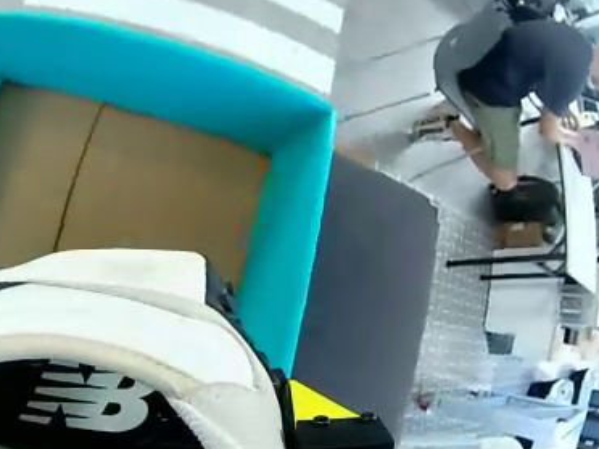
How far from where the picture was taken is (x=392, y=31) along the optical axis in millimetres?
1816

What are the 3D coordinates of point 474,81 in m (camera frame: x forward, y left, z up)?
(1.130, -0.694, 0.577)

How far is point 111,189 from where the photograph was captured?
1.041 ft

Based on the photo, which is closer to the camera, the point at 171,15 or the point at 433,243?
the point at 433,243

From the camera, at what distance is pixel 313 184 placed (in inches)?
11.31

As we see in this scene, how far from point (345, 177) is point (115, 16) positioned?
130.5 cm

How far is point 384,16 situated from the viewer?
71.43 inches

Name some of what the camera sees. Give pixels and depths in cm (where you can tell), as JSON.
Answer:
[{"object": "white shoe", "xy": [52, 330]}, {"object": "open box", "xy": [285, 184], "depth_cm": 34.1}]

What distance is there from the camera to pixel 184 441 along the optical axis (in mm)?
69

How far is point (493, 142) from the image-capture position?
1.227 meters

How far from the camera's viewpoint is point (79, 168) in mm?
303

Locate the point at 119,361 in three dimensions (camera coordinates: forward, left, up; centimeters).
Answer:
(5.9, 3.7, -2.8)

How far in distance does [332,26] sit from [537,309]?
1890mm

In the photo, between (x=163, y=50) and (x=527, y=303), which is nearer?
(x=163, y=50)

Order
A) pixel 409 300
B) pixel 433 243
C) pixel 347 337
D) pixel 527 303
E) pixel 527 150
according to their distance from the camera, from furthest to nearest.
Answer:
pixel 527 150 > pixel 527 303 > pixel 433 243 > pixel 409 300 > pixel 347 337

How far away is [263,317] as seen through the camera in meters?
0.301

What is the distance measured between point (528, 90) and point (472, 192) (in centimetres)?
94.0

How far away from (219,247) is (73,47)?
26.1cm
